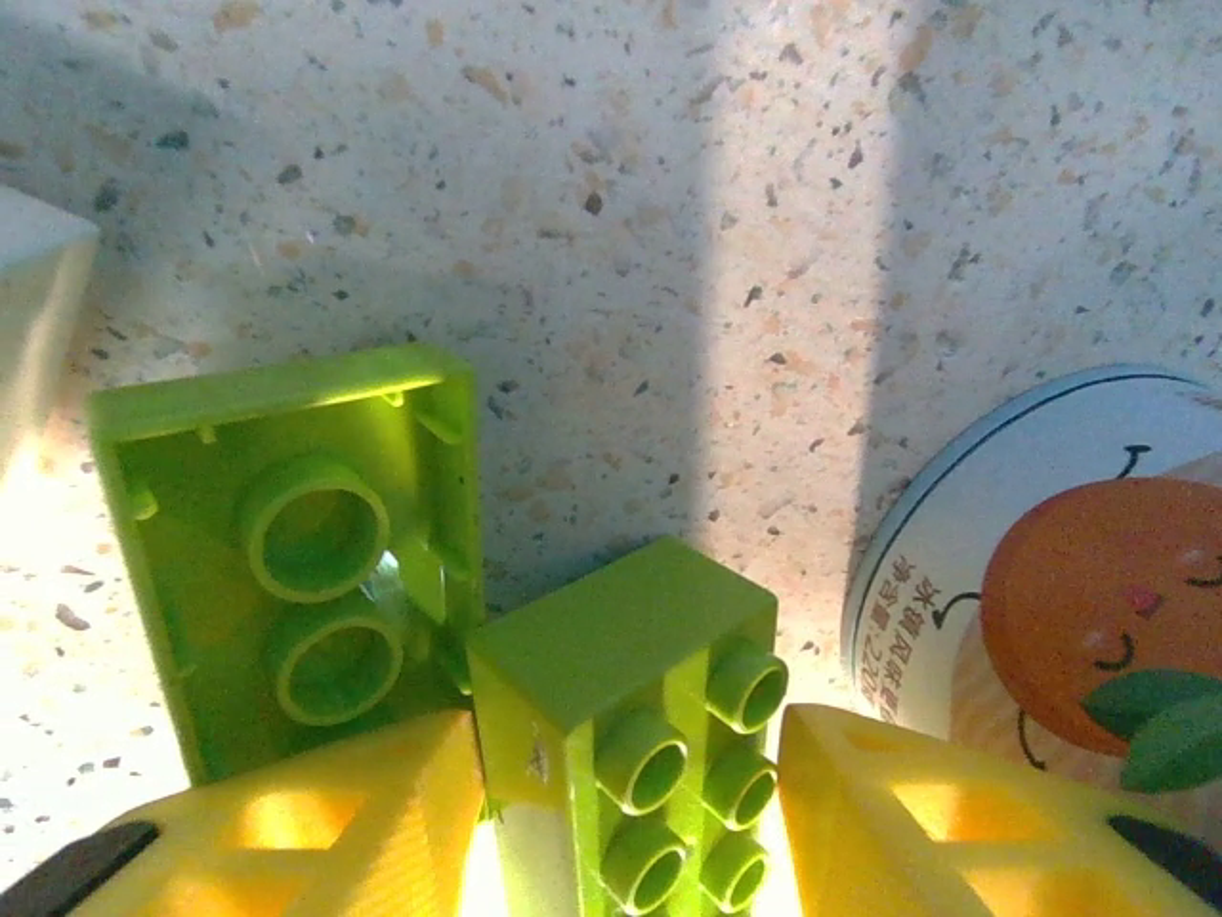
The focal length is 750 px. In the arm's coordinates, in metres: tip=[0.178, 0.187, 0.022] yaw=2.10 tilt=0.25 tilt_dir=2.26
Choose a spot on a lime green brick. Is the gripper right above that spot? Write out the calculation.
Lime green brick: pixel (621, 669)
Spot straight below the gripper: (624, 743)
Gap right in the image ≈ -0.003 m
Gap up in the image ≈ 0.019 m
Image right, in the arm's axes = (cos(yaw), sin(yaw)) = (cos(2.10), sin(2.10)) = (-0.505, 0.863)
Image up, in the arm's axes = (-sin(yaw), cos(yaw)) = (-0.863, -0.505)
Move = gap right × image right + gap up × image up = -0.003 × (-0.505, 0.863) + 0.019 × (-0.863, -0.505) = (-0.015, -0.012) m
Target = tip + move = (0.178, 0.187) + (-0.015, -0.012) = (0.163, 0.175) m
Length of the move = √((-0.015)² + (-0.012)²) = 0.019 m
Lined up (within 0.02 m)? 0.019 < 0.02, so yes
